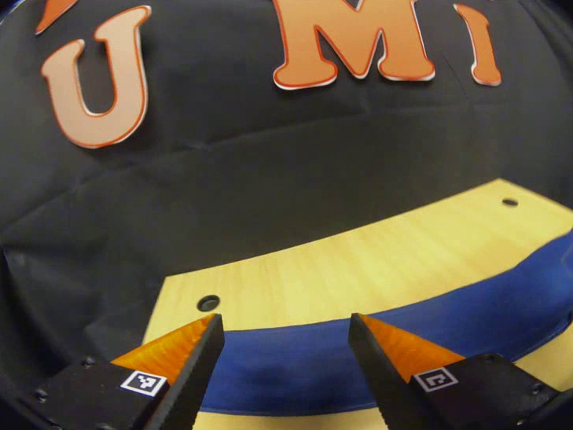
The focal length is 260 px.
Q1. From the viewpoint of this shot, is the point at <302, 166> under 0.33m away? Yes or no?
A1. no

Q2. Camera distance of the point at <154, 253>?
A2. 0.557m

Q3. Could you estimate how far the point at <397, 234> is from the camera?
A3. 0.578m

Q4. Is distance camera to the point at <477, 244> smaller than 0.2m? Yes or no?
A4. no

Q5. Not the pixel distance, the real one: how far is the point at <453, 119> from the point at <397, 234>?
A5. 0.372m

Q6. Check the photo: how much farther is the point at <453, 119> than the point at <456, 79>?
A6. 0.068m

